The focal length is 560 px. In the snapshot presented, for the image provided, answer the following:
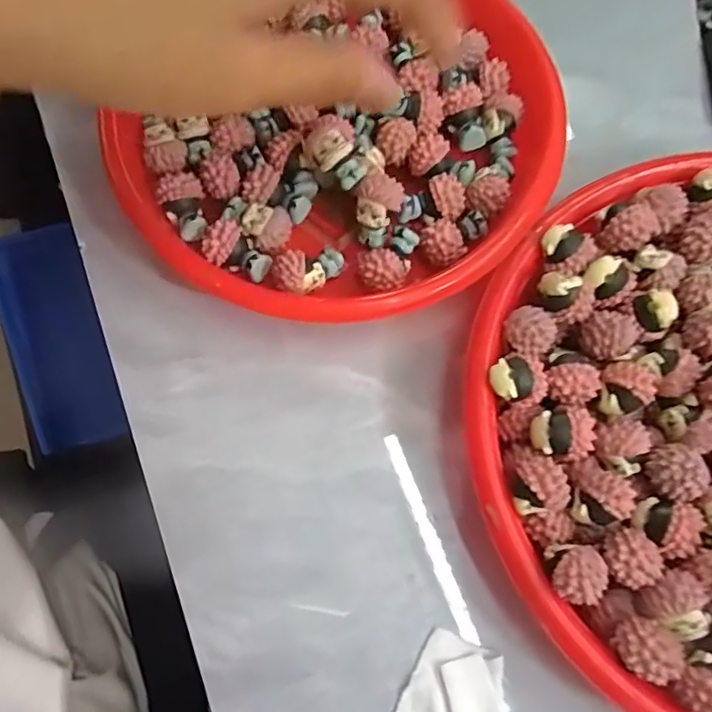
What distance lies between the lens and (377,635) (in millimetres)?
206

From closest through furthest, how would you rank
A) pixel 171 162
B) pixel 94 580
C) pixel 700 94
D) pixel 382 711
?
pixel 382 711, pixel 171 162, pixel 700 94, pixel 94 580

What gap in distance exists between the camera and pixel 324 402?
0.237m

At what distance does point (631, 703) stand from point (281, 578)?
0.411 ft

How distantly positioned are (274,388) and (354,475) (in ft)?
0.164

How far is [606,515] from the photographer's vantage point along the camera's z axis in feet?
0.642

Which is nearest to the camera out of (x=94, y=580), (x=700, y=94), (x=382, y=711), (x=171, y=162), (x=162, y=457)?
(x=382, y=711)

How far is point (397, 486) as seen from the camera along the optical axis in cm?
22.4

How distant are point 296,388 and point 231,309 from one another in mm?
47

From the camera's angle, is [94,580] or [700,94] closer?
[700,94]

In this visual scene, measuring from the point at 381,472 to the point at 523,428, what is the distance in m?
0.058

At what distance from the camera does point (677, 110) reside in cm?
30.0

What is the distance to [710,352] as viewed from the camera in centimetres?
22.0

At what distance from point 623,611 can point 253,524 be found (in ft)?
0.450

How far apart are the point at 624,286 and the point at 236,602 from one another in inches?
7.59

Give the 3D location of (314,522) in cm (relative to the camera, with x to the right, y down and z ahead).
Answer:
(-1.7, 6.6, 21.9)

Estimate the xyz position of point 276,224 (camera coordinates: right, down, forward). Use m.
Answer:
(-0.034, -0.055, 0.240)

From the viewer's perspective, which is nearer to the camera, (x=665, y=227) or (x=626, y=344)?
(x=626, y=344)

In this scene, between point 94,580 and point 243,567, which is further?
point 94,580

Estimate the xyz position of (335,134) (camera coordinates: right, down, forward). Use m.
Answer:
(-0.009, -0.090, 0.237)

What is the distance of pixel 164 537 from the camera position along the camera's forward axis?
213mm

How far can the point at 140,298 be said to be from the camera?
0.248 m

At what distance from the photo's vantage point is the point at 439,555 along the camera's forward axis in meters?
0.218
